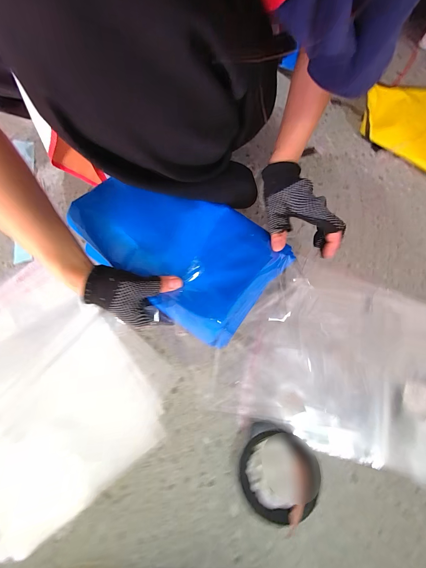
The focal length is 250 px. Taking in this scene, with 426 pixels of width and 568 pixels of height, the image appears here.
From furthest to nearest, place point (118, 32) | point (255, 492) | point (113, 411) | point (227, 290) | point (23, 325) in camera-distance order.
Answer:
point (23, 325)
point (113, 411)
point (255, 492)
point (227, 290)
point (118, 32)

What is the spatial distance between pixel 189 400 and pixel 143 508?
156mm

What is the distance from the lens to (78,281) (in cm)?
29.3

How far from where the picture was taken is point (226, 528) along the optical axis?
33.8 cm

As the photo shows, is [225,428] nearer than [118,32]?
No

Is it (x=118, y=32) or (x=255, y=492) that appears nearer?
(x=118, y=32)

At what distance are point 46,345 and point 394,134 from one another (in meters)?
0.838

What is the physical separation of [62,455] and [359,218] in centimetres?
67.3

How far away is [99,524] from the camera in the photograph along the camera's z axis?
1.142 ft

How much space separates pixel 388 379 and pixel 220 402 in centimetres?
27.6

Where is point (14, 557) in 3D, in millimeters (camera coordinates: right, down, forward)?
(-277, 383, 340)

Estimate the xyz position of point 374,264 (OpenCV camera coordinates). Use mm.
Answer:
(303, -36, 463)

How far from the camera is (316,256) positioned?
1.544ft

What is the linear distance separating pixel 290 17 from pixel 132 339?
42.8 cm

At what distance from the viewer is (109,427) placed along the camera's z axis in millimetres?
384

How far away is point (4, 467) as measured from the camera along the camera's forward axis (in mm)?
372

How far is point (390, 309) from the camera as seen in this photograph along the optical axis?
436 millimetres

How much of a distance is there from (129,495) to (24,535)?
0.510ft

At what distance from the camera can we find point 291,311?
0.402 m

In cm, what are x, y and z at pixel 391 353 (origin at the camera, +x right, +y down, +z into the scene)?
(30.0, 11.8, 41.0)

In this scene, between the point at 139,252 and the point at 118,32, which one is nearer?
the point at 118,32

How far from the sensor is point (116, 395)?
400 millimetres

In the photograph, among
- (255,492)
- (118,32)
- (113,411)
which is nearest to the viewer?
(118,32)
